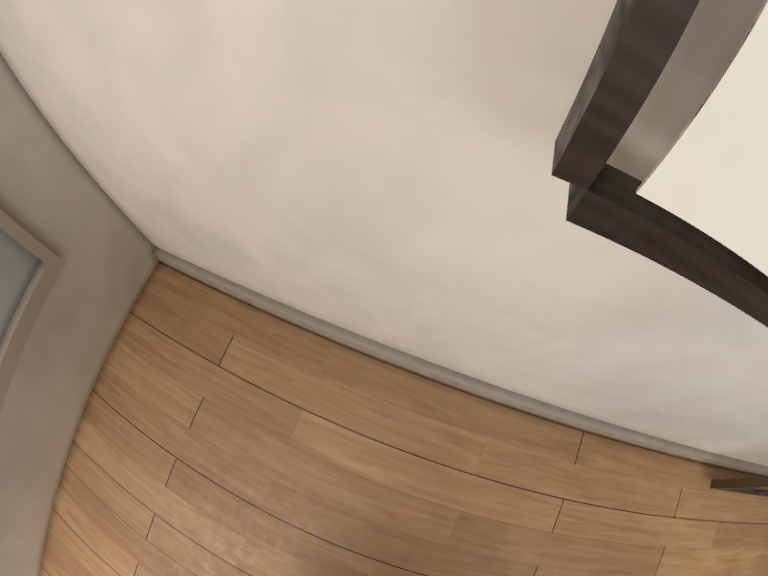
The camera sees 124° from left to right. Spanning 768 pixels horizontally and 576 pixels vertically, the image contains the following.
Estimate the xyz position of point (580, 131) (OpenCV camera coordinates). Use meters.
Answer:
(0.125, -0.100, 0.187)

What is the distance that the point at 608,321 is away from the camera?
61.9cm

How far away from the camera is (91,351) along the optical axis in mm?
1330

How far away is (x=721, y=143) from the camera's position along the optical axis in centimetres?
12.4

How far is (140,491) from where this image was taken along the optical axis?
3.891 ft

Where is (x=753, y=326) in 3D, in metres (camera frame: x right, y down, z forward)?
(0.686, 0.072, 0.400)

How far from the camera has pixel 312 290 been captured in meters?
1.165

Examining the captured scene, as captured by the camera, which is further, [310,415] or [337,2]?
[310,415]

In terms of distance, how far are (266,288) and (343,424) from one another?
2.082 ft

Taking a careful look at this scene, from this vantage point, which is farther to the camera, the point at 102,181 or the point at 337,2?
the point at 102,181

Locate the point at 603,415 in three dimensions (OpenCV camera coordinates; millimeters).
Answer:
(896, 520, 1194)

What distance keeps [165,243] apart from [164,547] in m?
1.437

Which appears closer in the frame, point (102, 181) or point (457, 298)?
point (457, 298)

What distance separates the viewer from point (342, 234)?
2.449ft

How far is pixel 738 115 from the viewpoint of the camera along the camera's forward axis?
10.4 centimetres

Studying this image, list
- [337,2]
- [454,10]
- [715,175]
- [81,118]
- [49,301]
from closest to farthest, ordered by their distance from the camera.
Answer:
1. [715,175]
2. [454,10]
3. [337,2]
4. [81,118]
5. [49,301]

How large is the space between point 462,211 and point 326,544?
135.3 cm

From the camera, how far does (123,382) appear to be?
4.581 feet

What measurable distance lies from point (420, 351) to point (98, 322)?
1540 mm

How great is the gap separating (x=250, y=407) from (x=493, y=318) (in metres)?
1.096

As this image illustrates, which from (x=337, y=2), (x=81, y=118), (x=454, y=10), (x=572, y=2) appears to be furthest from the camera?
(x=81, y=118)

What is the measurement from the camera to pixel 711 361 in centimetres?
55.4

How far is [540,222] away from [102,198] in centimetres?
163.4
